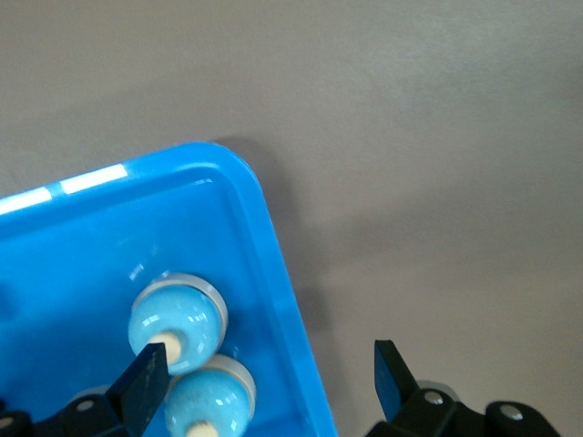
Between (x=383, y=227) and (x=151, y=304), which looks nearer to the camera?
(x=151, y=304)

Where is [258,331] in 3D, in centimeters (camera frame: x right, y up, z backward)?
(-2.6, -8.2, -25.7)

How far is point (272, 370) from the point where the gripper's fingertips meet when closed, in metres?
0.113

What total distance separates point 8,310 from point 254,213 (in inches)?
7.63

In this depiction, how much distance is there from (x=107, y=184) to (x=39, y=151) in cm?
7.3

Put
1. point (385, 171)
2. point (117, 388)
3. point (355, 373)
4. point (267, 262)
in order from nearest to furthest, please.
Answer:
point (117, 388), point (267, 262), point (385, 171), point (355, 373)

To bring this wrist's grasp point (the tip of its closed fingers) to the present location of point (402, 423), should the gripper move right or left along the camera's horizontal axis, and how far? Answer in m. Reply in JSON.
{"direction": "right", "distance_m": 0.039}

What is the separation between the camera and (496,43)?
0.223 m

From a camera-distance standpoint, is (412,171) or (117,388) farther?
(412,171)

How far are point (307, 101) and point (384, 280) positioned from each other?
0.445 feet

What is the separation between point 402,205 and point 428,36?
108mm

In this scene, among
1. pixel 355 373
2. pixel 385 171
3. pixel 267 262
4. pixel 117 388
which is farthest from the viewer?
pixel 355 373

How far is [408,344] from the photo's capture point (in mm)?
265

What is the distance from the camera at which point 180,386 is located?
0.777 feet

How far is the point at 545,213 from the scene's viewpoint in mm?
248

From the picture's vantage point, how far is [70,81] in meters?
0.219

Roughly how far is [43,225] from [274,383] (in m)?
0.196

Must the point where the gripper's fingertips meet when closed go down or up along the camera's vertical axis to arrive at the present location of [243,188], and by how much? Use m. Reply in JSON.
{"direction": "up", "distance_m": 0.078}

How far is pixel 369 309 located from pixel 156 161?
0.576 ft

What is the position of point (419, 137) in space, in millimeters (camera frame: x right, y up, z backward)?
(84, 55, -234)

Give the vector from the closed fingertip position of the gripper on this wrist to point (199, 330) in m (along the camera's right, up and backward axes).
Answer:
(-0.049, -0.010, -0.057)

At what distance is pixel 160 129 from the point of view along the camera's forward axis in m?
0.227

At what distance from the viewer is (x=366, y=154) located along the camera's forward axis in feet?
0.770

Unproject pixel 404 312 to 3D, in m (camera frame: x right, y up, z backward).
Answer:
(0.082, -0.069, -0.260)

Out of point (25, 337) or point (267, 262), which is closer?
point (267, 262)

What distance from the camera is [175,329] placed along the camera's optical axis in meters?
0.216

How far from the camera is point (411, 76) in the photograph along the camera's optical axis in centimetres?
22.5
